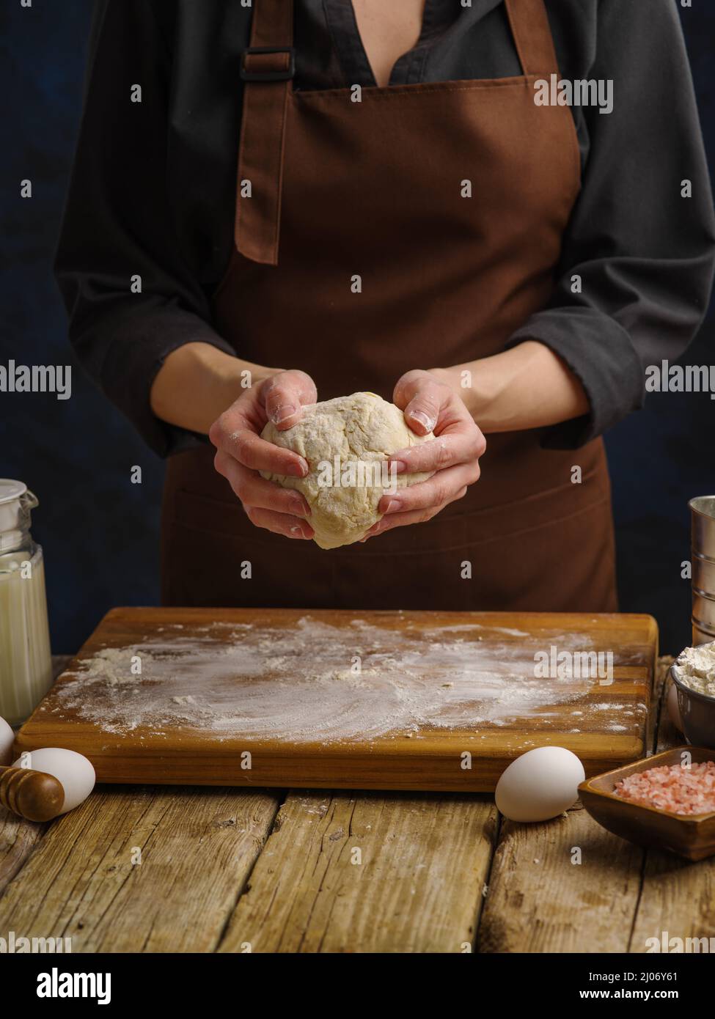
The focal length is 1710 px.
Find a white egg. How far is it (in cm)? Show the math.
Location: (540, 784)
Endpoints: (499, 808), (579, 762)
Apparent span = sqrt((579 - 499)^2 + (808 - 762)^2) = 92 px
Real span ≈ 5.7 cm
Distance = focal length * real span / apparent span = 1710 * 5.7 / 92 = 105.9 cm
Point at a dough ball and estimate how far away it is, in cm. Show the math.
Location: (355, 462)
Endpoints: (323, 547), (365, 392)
Apparent span = sqrt((365 - 323)^2 + (547 - 392)^2) = 161 px
Real span ≈ 11.1 cm
Distance = focal length * real span / apparent span = 1710 * 11.1 / 161 = 117.9 cm
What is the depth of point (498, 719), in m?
1.144
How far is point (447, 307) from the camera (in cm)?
136.2
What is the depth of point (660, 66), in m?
1.350
